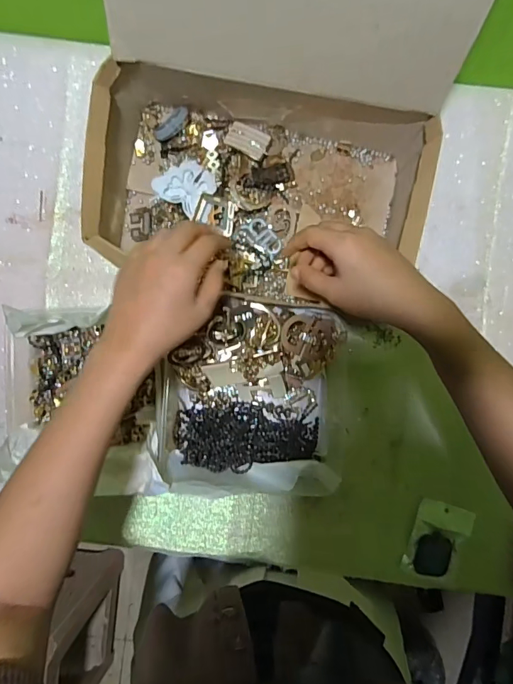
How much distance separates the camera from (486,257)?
20.86 inches

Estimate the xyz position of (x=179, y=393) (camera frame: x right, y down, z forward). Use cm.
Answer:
(-9.3, 6.2, 51.5)

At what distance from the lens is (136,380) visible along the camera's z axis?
32.4cm

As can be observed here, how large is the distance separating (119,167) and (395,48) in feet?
0.98

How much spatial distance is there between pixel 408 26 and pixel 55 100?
39.9cm

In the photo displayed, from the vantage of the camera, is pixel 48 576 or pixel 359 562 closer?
pixel 48 576

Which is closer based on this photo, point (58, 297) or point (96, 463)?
point (96, 463)

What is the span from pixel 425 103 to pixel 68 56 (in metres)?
0.41

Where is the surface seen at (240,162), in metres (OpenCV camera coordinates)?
(-0.019, -0.208, 0.514)

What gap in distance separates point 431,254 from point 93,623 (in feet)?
4.20

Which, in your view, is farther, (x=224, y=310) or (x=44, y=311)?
(x=44, y=311)

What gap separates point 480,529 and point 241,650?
0.34 metres

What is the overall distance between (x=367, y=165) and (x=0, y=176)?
1.452 ft

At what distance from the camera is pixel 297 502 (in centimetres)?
52.0

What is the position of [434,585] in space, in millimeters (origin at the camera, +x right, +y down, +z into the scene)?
(211, 290, 506)

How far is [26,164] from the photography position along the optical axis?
1.730ft

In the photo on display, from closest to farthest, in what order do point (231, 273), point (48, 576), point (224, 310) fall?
point (48, 576)
point (224, 310)
point (231, 273)

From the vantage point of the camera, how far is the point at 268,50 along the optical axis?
40.1 centimetres

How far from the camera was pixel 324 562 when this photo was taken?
503mm

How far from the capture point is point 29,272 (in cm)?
52.1

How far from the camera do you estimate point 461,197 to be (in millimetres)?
534

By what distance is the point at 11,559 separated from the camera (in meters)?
0.28

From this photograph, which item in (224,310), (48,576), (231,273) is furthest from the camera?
(231,273)
